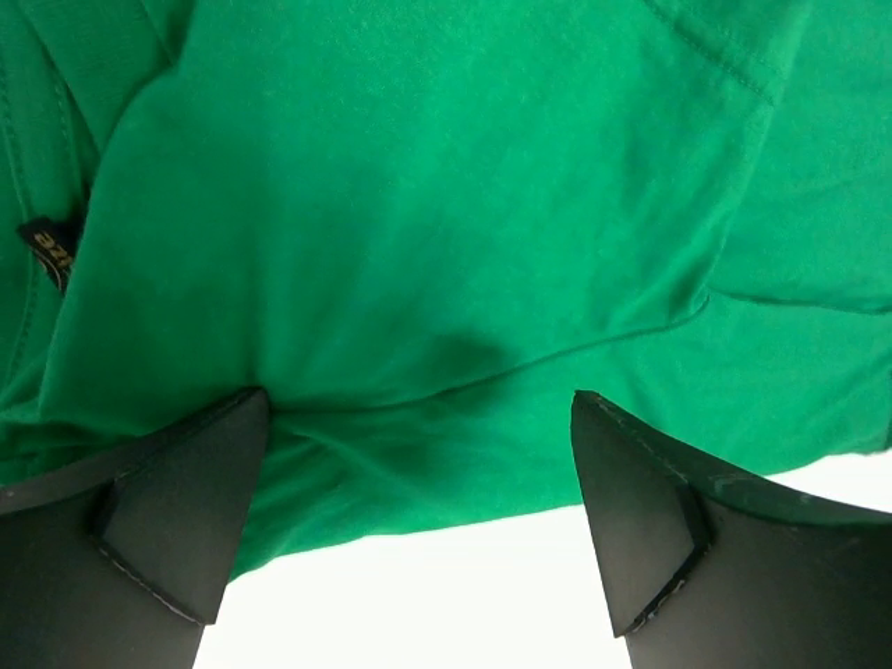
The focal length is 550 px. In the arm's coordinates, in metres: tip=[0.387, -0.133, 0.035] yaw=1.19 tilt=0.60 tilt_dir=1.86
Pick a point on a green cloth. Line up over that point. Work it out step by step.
Green cloth: at (423, 219)
Where the gripper would land: (399, 381)
Error right in the picture ≈ 0.010 m
Error up in the picture ≈ 0.045 m
Picture right, in the arm's axes = (cos(yaw), sin(yaw)) = (cos(1.19), sin(1.19)) = (0.372, 0.928)
Picture up, in the arm's axes = (-sin(yaw), cos(yaw)) = (-0.928, 0.372)
Move = error right × picture right + error up × picture up = 0.010 × (0.372, 0.928) + 0.045 × (-0.928, 0.372) = (-0.038, 0.026) m
Goal = tip + move = (0.387, -0.133) + (-0.038, 0.026) = (0.349, -0.107) m
Distance to move = √((-0.038)² + 0.026²) = 0.046 m
Lined up before moving (within 0.02 m)? 0.046 ≥ 0.02, so no
